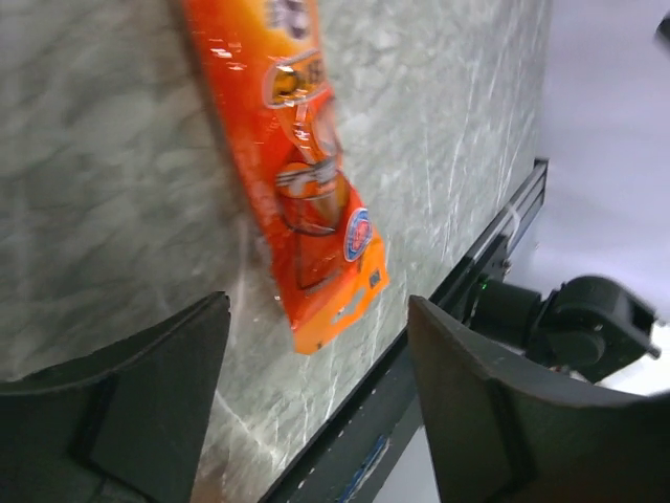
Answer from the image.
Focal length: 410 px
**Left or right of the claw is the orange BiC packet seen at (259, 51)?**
Left.

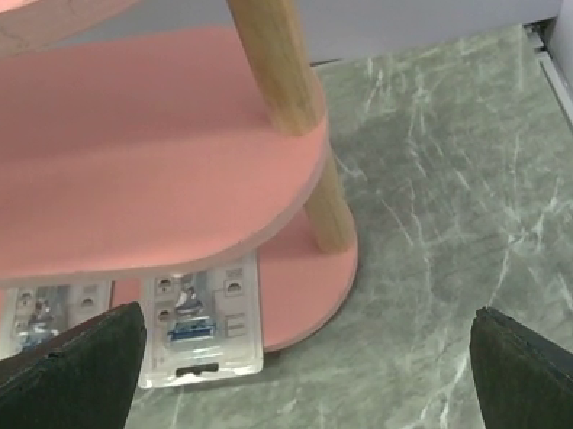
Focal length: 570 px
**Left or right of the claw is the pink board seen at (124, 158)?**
Left.

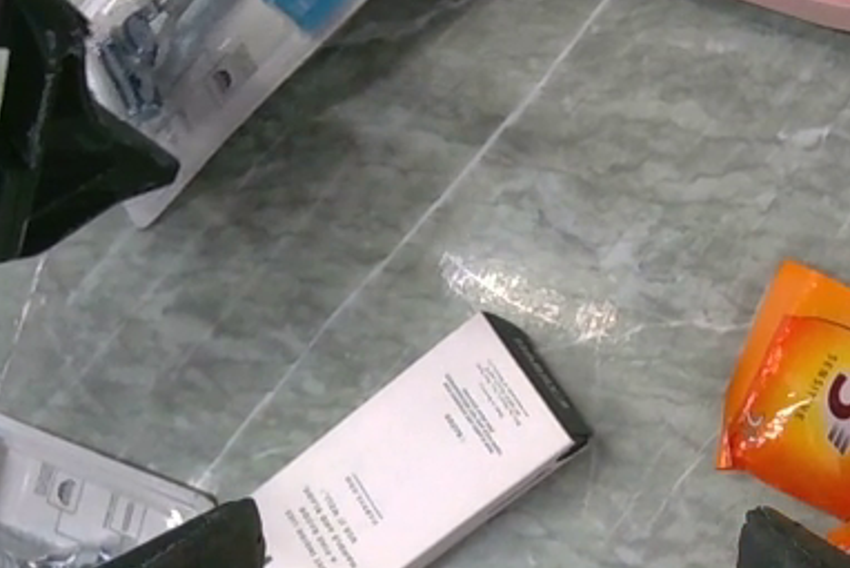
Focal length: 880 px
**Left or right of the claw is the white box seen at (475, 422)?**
Left.

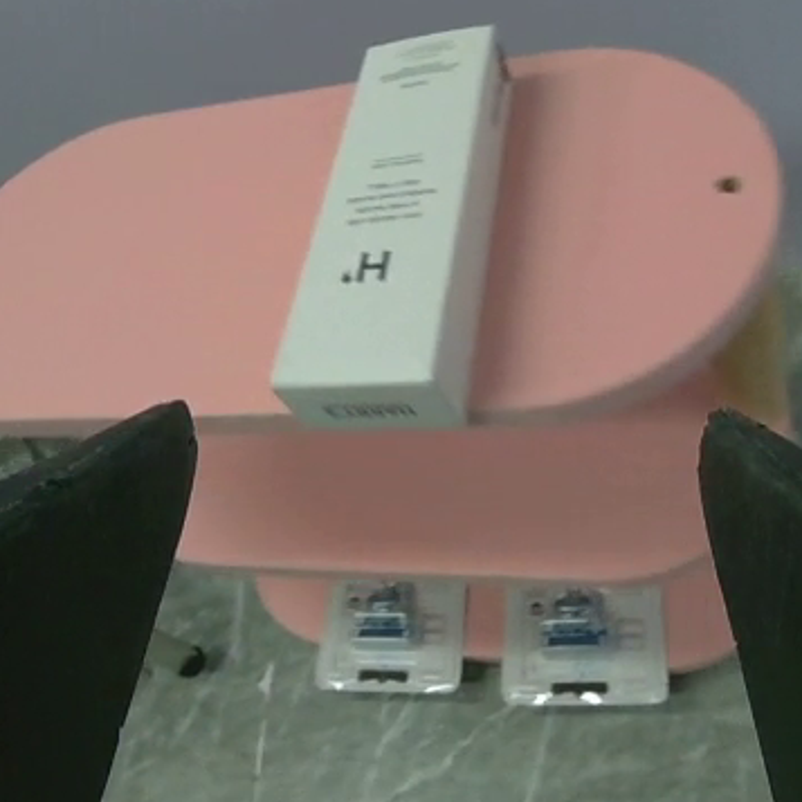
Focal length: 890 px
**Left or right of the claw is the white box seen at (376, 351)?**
Left.

